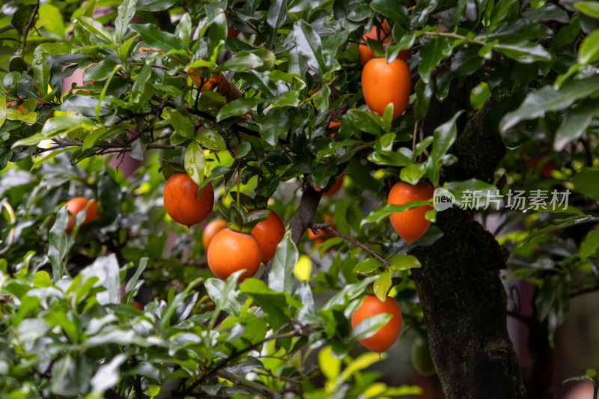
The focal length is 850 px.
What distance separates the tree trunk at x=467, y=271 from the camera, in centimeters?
79.9
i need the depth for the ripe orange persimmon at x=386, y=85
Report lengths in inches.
24.2
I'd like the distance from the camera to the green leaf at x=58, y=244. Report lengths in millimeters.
676
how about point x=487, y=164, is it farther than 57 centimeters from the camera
Yes.
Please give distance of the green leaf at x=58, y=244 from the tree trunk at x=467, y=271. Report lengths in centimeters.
37.3
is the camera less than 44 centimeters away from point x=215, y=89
No.
